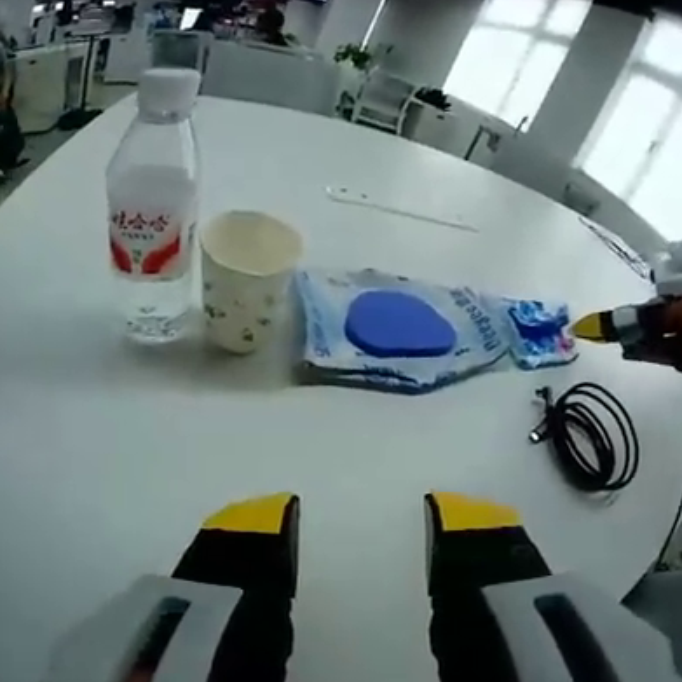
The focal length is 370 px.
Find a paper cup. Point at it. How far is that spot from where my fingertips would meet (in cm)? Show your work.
Where the fingertips would meet: pixel (356, 478), depth ~ 12.4 cm
Paper cup: pixel (250, 250), depth ~ 22.8 cm
Forward = object depth - fingertip depth = 22.8 - 12.4 = 10.4 cm
Right of the fingertips ~ -7.1 cm
Down from the fingertips ~ -10.6 cm
Distance = sqrt(forward**2 + right**2 + down**2) = sqrt(10.4**2 + (-7.1)**2 + (-10.6)**2) = 16.5 cm
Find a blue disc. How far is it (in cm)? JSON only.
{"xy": [393, 325], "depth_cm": 31.4}
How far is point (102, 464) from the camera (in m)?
0.158
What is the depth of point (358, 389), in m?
0.268
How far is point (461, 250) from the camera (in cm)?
52.1
